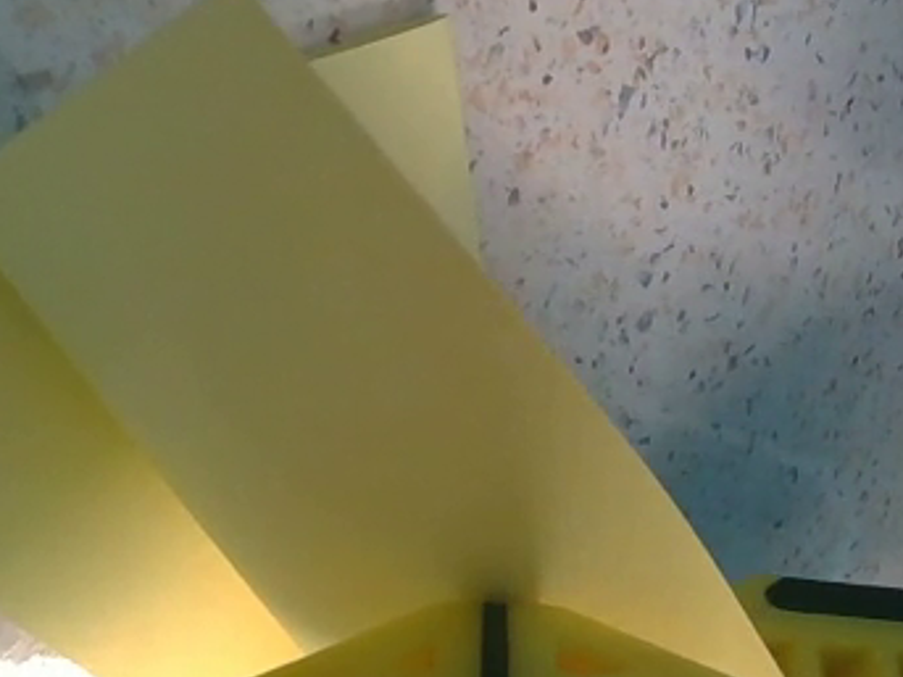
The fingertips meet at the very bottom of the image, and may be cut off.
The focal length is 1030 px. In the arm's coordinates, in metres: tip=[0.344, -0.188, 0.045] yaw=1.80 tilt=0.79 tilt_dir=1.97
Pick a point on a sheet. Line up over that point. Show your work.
Sheet: at (219, 412)
Where the gripper would land: (280, 503)
Error right in the image ≈ -0.016 m
Error up in the image ≈ 0.024 m
Image right, in the arm's axes = (cos(yaw), sin(yaw)) = (cos(1.80), sin(1.80)) = (-0.227, 0.974)
Image up, in the arm's axes = (-sin(yaw), cos(yaw)) = (-0.974, -0.227)
Move = error right × image right + error up × image up = -0.016 × (-0.227, 0.974) + 0.024 × (-0.974, -0.227) = (-0.020, -0.021) m
Goal = tip + move = (0.344, -0.188) + (-0.020, -0.021) = (0.324, -0.209) m
Length of the move = √((-0.020)² + (-0.021)²) = 0.029 m
Lined up to begin with (within 0.02 m)? 0.029 ≥ 0.02, so no
